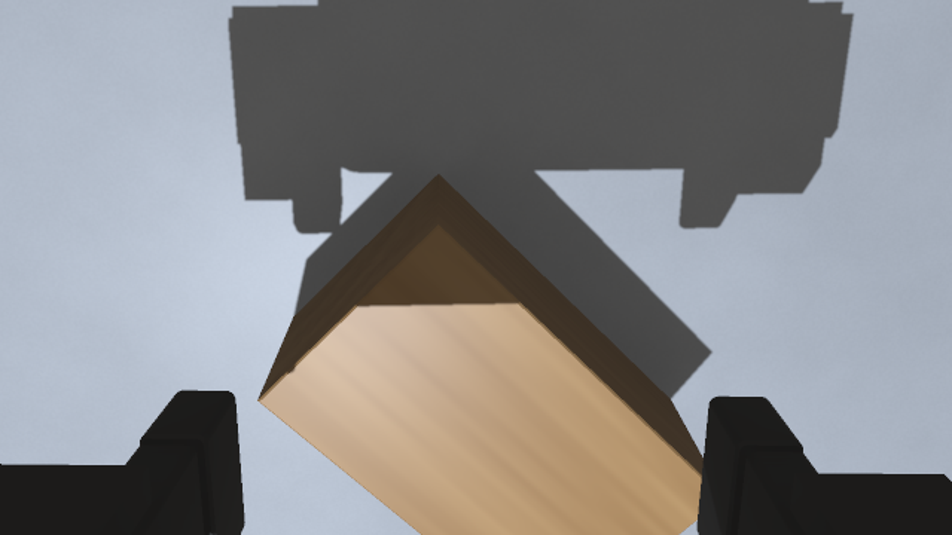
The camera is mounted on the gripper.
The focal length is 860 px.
- Along the gripper's own up/down axis, how far is pixel <381, 164> from the gripper's pointing line? No need to be exact. Reply in plain English.
- Moving 0.04 metres up aligns it.
- How far is pixel <26, 253> displaced sideways from the gripper fingers? No need to be exact. Reply in plain English.
- For pixel <26, 253>: 0.11 metres left.
- How far must the end effector travel sideways and vertically to aim directly at pixel <220, 268>? No need to be exact. Reply in plain English.
- Shift it 0.06 metres left and 0.01 metres up.
- how far forward must the claw go to be level with the block at <479, 391>
No need to be exact. Reply in plain English.
- 0.04 metres along the approach axis.
- How should I move, left or right, to get my gripper in line with pixel <381, 164>? Reply in plain English.
- Left for pixel <381, 164>.
- How far must the jaws travel forward to reach the level of pixel <381, 164>? No need to be exact. Reply in plain English.
- 0.08 metres more.
